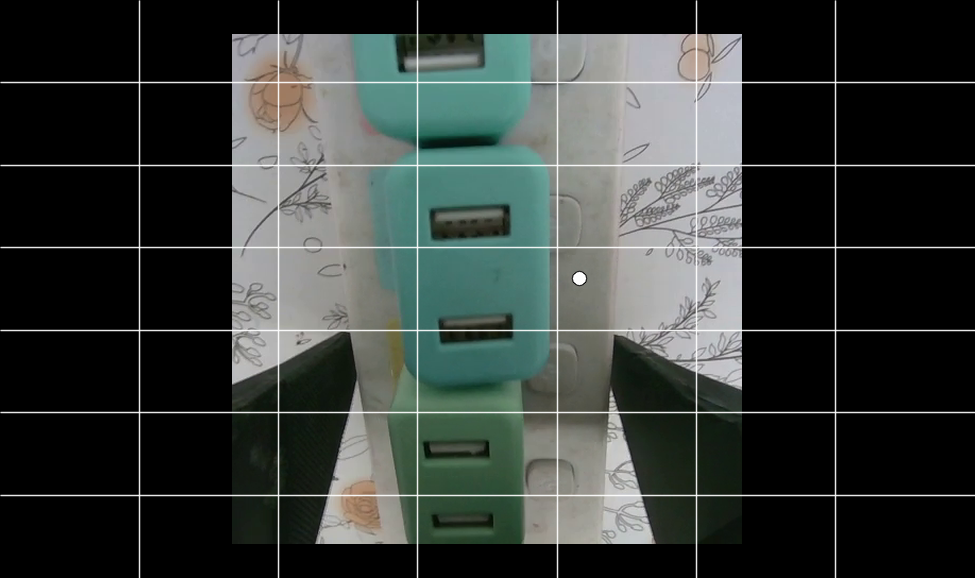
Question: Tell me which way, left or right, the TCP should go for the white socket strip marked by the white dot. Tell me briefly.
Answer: Easy: right.

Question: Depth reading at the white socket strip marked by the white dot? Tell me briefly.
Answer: Approximately 10.8 centimetres.

